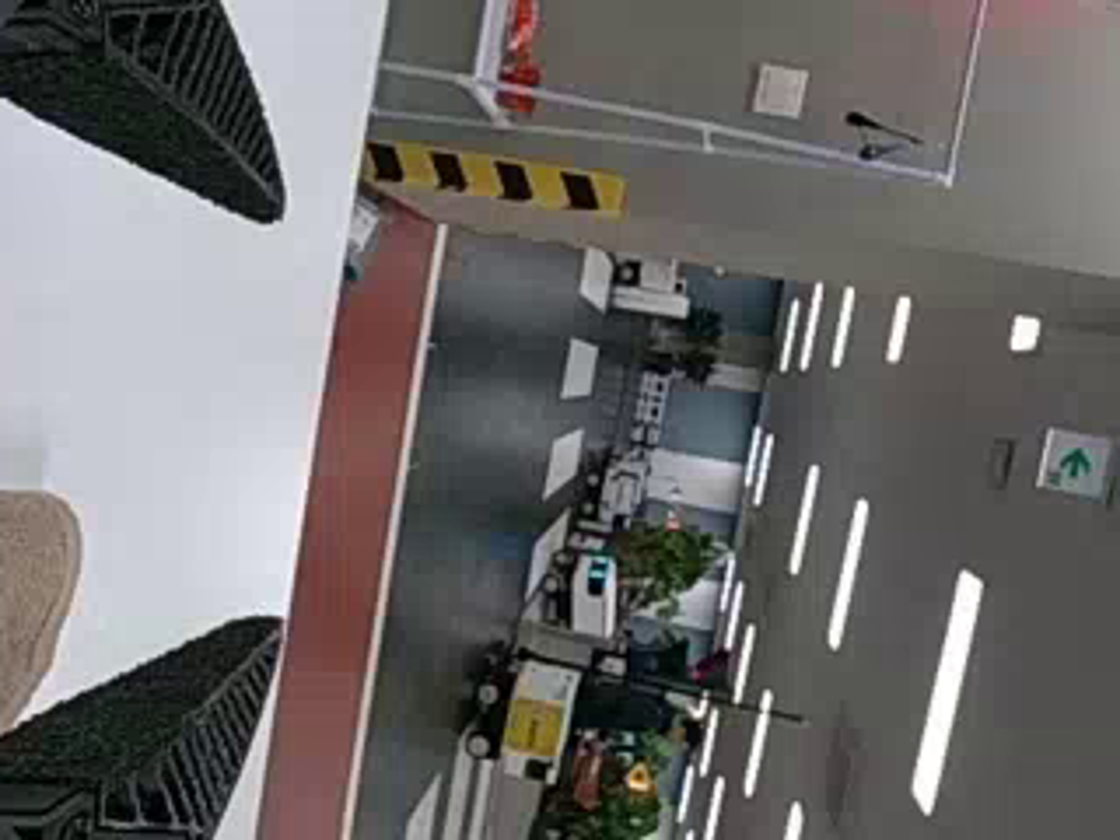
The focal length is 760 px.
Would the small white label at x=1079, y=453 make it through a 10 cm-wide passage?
no

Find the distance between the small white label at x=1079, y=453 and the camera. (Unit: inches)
108.9

